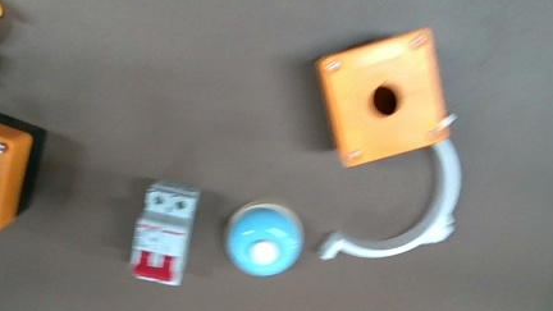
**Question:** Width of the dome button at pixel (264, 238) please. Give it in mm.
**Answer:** approximately 65 mm

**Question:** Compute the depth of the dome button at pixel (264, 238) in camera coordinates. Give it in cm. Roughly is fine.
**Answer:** approximately 40 cm

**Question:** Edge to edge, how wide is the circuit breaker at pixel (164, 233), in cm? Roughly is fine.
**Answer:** approximately 4 cm

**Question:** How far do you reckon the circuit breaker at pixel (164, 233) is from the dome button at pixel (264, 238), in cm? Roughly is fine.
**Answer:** approximately 8 cm

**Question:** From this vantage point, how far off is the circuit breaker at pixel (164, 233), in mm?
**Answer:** approximately 372 mm

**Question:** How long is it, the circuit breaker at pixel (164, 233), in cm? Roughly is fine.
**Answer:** approximately 8 cm

